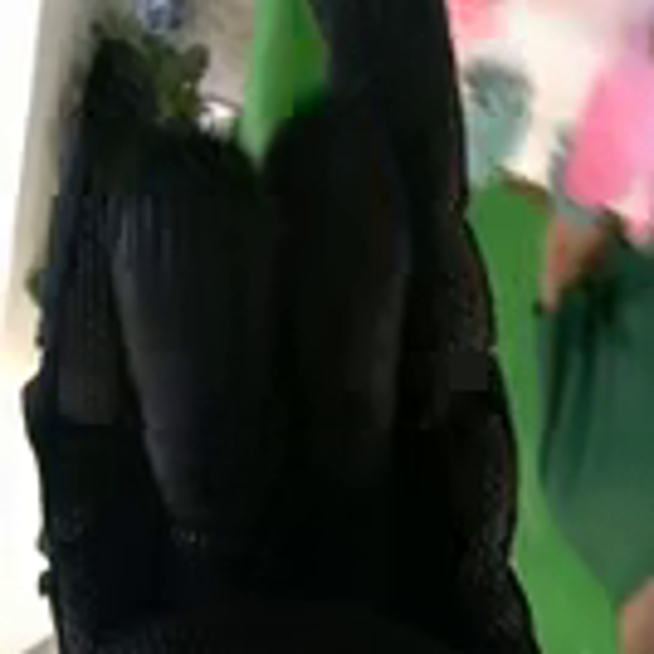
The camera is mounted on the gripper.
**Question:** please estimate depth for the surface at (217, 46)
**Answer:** 10.6 ft

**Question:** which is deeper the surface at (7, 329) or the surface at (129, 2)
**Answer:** the surface at (129, 2)

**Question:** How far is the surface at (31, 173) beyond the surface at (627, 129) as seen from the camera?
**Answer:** 8.0 ft

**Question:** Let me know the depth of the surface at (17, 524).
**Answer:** 9.4 ft

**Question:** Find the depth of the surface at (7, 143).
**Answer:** 8.5 ft

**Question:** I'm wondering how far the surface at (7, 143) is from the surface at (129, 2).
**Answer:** 2.8 ft

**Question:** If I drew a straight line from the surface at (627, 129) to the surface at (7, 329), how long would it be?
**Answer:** 9.7 ft

